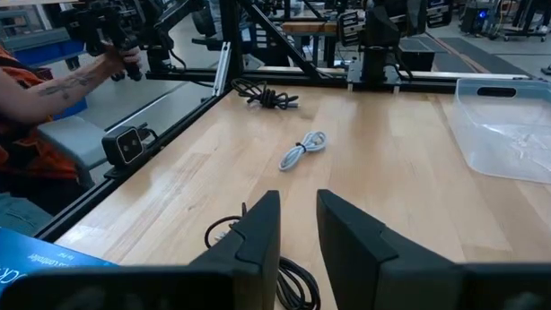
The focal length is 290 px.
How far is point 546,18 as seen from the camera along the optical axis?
4037 mm

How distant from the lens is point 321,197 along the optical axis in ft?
0.342

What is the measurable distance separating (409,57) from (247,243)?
242.0 cm

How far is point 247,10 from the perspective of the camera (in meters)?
0.731

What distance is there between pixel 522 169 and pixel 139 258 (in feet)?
1.571

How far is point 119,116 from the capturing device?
9.967ft

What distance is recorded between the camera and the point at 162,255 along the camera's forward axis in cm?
29.1

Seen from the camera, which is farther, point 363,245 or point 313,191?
point 313,191

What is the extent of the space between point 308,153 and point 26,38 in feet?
13.082

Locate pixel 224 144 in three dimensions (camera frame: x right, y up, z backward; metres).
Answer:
(-0.084, 0.017, -0.484)

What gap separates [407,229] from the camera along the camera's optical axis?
309 mm

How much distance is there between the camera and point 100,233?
318 millimetres

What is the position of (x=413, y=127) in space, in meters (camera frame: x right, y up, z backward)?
(0.246, 0.049, -0.516)

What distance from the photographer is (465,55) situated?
347.0cm

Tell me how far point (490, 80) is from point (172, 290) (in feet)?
2.231

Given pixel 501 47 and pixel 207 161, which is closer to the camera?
pixel 207 161

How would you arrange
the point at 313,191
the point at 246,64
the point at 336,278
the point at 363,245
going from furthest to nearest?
the point at 246,64 → the point at 313,191 → the point at 336,278 → the point at 363,245

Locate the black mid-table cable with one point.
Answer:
[298, 288]
